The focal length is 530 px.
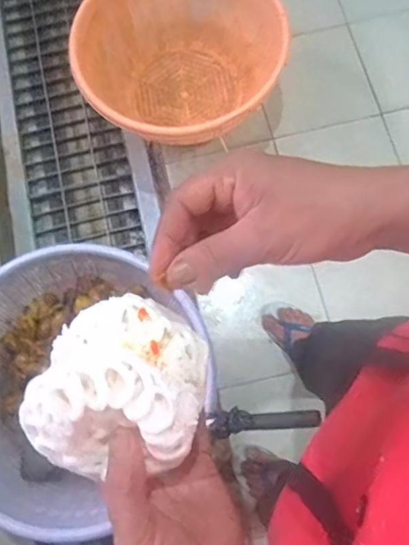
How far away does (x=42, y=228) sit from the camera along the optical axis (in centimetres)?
143.9

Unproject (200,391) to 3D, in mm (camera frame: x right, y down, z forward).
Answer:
(-3, 75, 345)

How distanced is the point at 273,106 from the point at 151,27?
16.09 inches

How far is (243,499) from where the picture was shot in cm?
120.7

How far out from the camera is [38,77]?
153.5 centimetres

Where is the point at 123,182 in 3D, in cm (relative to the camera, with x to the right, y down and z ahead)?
(-22.6, -25.3, 147.0)

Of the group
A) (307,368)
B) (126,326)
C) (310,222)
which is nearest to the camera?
(310,222)

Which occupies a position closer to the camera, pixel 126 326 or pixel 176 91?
pixel 126 326

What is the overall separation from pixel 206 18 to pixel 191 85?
190mm

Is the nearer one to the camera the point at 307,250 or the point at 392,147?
the point at 307,250

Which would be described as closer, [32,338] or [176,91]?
[32,338]

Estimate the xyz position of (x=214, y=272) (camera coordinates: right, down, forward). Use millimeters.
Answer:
(6, 0, 307)

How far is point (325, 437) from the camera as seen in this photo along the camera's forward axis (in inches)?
20.38

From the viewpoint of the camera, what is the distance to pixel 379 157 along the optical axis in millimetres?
1451

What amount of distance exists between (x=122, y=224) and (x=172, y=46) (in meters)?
0.530

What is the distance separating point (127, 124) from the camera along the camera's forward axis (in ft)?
3.891

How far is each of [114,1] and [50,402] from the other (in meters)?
1.323

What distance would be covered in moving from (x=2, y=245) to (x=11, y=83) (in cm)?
49.6

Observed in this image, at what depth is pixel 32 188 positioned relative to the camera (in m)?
1.464

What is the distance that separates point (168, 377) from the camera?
0.335 m

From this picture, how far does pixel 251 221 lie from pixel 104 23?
126.7 cm

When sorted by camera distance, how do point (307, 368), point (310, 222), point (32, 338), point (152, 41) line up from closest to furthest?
point (310, 222)
point (32, 338)
point (307, 368)
point (152, 41)

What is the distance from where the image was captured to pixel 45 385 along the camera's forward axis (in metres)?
0.313
